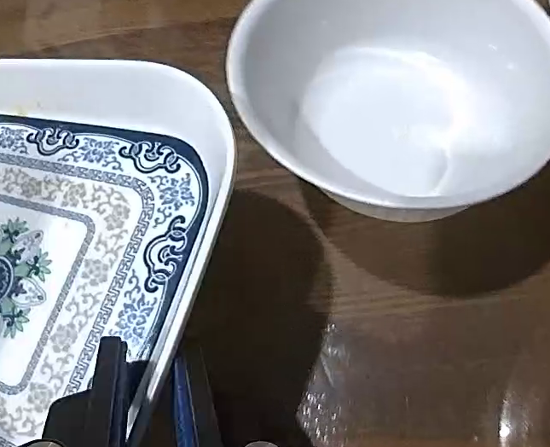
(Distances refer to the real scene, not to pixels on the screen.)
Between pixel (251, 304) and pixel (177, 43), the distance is 138 mm.
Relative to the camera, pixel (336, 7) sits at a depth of 192 mm.
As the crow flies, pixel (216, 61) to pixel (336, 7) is 66 mm.
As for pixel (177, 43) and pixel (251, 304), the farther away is pixel (177, 43).
